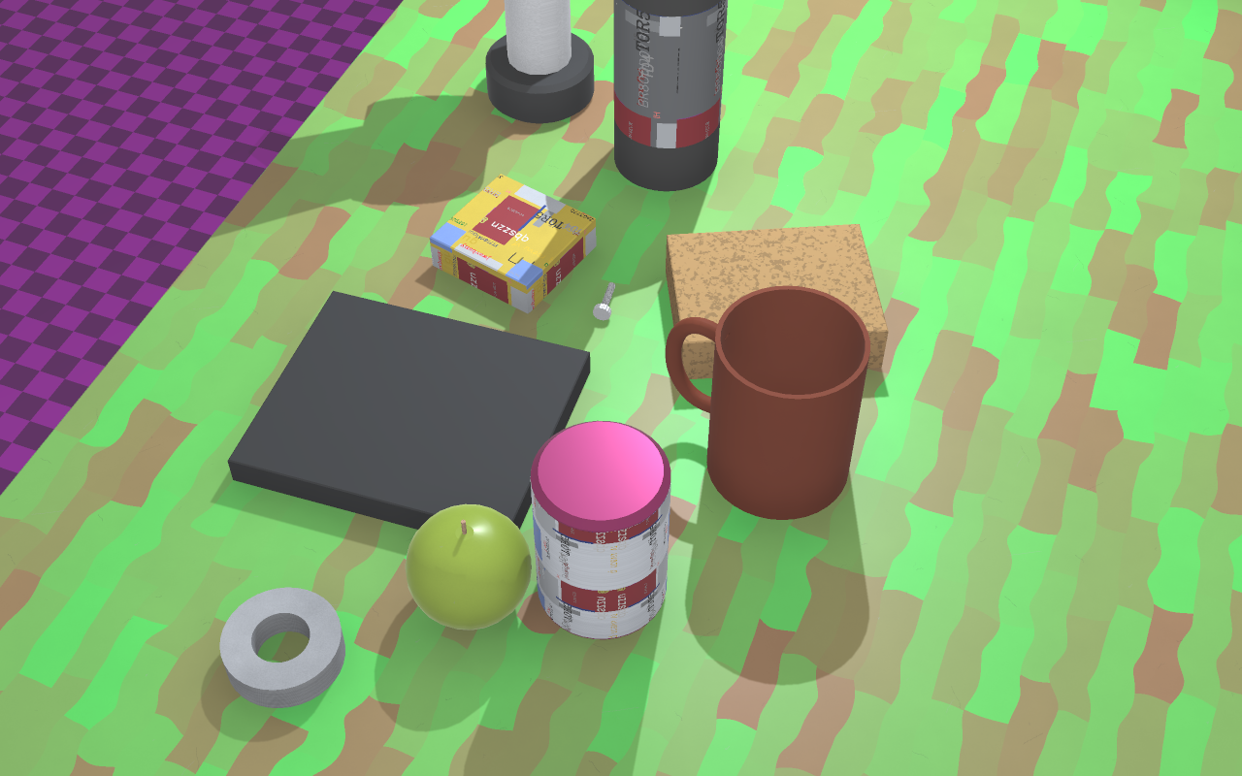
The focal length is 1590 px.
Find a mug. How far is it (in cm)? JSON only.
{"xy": [774, 431], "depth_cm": 88.9}
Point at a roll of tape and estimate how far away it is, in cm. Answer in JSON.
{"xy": [294, 672], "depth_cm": 85.7}
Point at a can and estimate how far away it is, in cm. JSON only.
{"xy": [601, 528], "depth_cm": 81.2}
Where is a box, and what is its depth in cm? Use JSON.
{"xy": [409, 414], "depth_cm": 97.6}
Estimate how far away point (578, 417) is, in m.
1.00
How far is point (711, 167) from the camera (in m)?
1.15
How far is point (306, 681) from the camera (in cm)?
85.4
